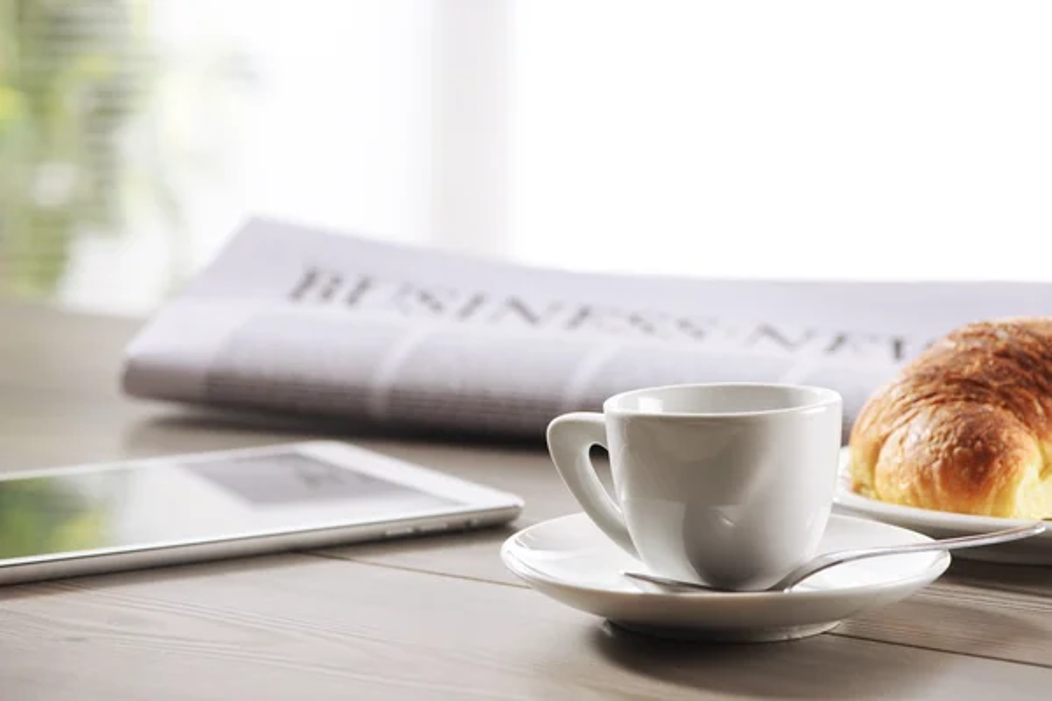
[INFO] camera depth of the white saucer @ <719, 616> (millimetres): 604
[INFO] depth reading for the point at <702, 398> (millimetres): 664
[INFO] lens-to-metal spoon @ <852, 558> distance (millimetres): 627
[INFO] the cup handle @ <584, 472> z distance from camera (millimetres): 671
